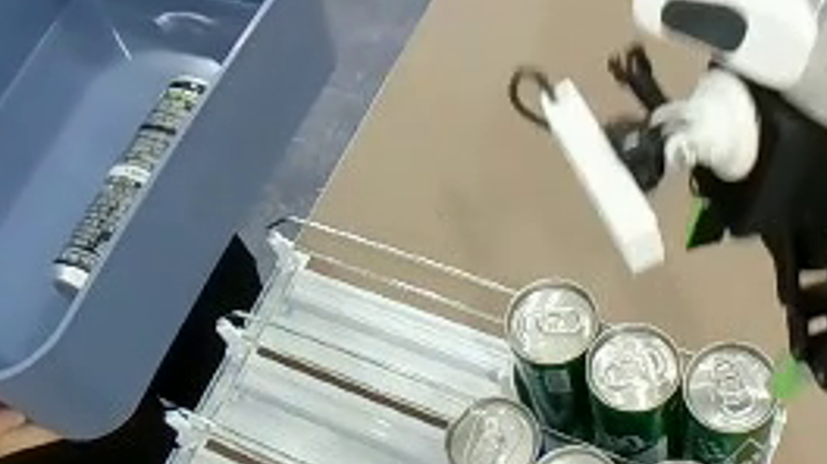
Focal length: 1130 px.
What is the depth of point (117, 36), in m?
0.648
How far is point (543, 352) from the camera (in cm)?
60.4
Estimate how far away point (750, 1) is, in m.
0.356
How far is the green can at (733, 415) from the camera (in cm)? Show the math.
Physical span ≈ 4.8 cm
Edges: (685, 413), (776, 417)
Span in the image = √((776 − 685)² + (417 − 413)²) = 91 px
Depth = focal length × physical span ÷ span in the image = 1130 × 4.8 ÷ 91 = 59.6 cm
